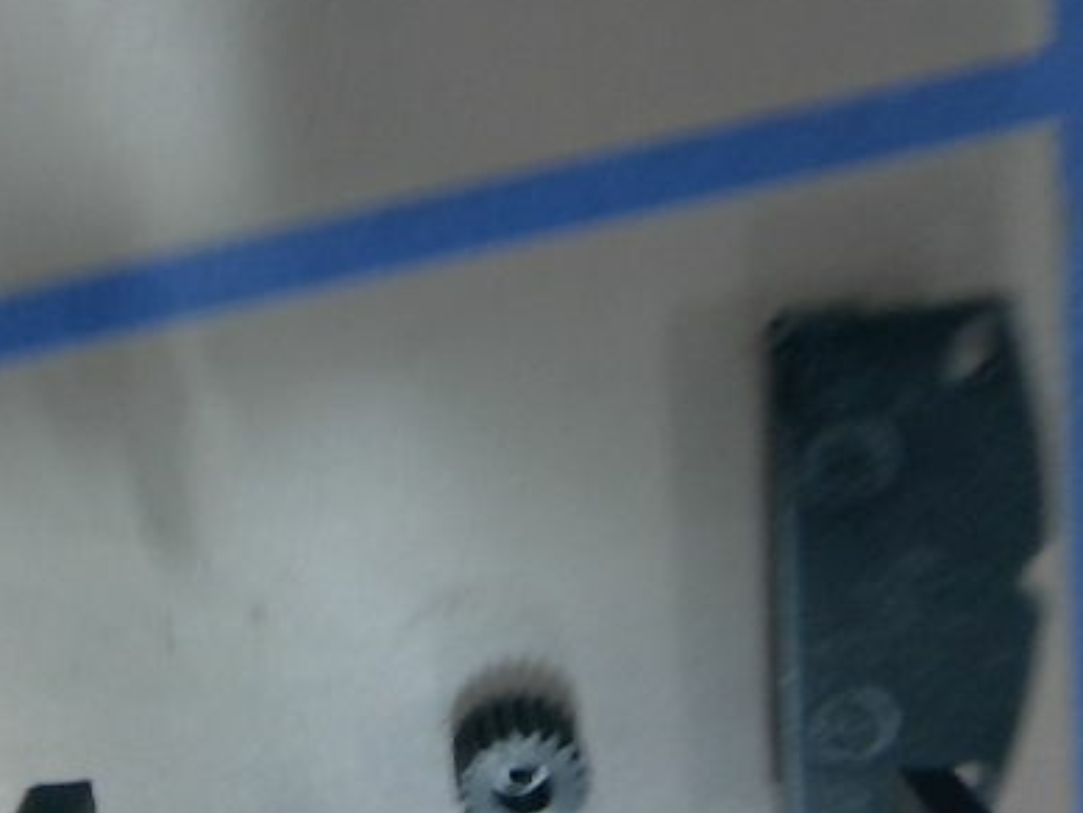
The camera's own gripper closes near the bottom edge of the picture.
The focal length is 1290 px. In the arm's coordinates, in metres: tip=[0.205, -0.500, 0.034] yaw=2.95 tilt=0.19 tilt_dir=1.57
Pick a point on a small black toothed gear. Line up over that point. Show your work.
Small black toothed gear: pixel (522, 767)
Where the gripper would land: (452, 616)
Offset right in the picture ~ 0.011 m
Offset up in the picture ~ -0.024 m
Picture right, in the arm's axes = (cos(yaw), sin(yaw)) = (cos(2.95), sin(2.95)) = (-0.982, 0.190)
Picture up, in the arm's axes = (-sin(yaw), cos(yaw)) = (-0.190, -0.982)
Move = offset right * picture right + offset up * picture up = 0.011 * (-0.982, 0.190) + (-0.024) * (-0.190, -0.982) = (-0.006, 0.026) m
Goal = tip + move = (0.205, -0.500) + (-0.006, 0.026) = (0.199, -0.474) m
Distance to move = sqrt((-0.006)**2 + 0.026**2) = 0.027 m
Lined up already (within 0.02 m)? 0.027 >= 0.02, so no
